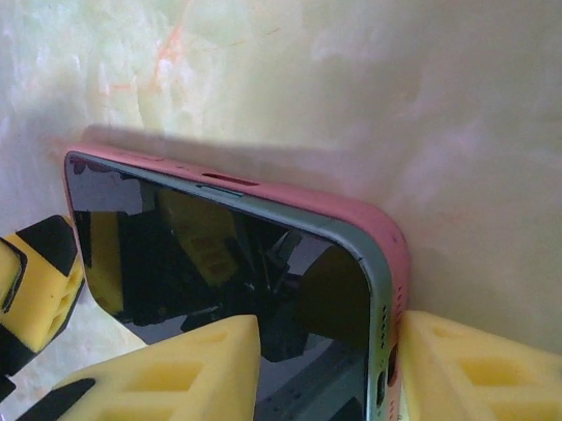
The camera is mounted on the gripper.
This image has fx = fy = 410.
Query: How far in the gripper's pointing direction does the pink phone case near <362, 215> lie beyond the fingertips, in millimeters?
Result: 10
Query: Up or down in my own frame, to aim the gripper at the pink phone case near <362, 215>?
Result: up
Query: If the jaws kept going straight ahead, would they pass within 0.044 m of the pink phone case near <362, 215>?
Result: Yep
